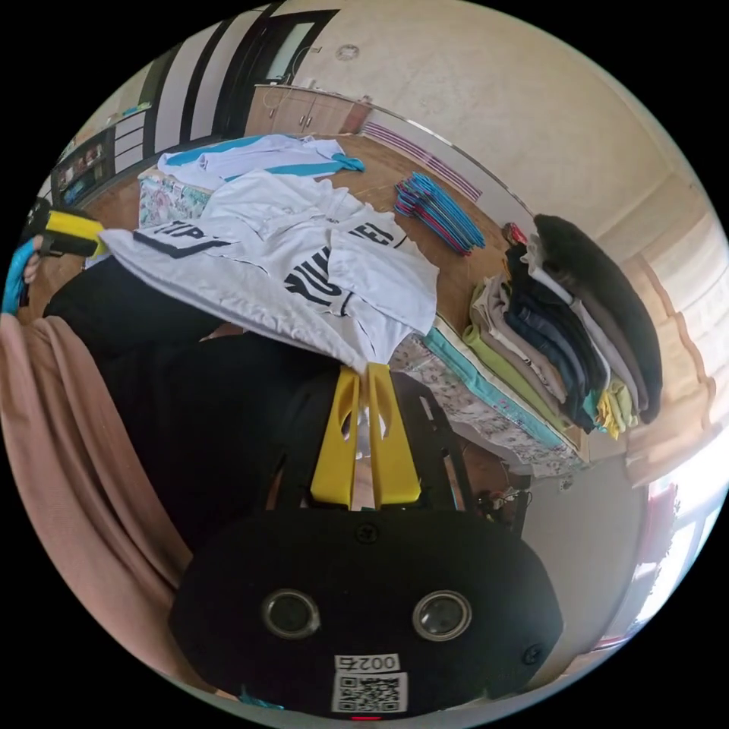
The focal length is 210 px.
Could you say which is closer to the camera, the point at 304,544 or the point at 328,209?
the point at 304,544

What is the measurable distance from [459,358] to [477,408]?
8.85 inches

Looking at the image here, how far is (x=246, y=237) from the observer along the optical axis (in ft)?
1.039

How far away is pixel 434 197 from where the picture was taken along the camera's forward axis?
22.85 inches

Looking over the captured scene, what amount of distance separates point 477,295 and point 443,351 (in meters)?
0.244

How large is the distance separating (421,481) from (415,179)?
80.0cm

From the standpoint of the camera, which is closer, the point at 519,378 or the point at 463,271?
the point at 519,378

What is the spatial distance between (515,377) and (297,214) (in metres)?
0.671

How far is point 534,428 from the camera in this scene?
0.594 metres

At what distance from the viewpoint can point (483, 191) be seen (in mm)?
1400

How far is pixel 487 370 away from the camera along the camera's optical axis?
52.0cm

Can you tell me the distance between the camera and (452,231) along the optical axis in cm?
63.3

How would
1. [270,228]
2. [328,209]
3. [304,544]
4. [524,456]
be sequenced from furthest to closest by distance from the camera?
[524,456]
[328,209]
[270,228]
[304,544]

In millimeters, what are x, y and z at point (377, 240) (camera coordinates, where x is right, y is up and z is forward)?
(26, 310, 465)

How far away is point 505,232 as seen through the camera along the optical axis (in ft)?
4.739

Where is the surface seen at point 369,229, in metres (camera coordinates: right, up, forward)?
(0.006, 0.348, 0.473)

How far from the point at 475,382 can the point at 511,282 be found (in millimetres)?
266

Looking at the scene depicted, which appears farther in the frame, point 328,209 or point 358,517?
point 328,209

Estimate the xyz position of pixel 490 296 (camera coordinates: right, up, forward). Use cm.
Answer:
(33.1, 19.1, 49.5)

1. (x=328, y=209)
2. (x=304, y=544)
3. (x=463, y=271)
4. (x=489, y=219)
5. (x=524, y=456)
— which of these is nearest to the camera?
(x=304, y=544)

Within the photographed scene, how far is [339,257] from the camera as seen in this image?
1.238ft

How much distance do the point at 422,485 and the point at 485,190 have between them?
240.4 centimetres

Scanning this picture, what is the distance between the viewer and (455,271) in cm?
61.6
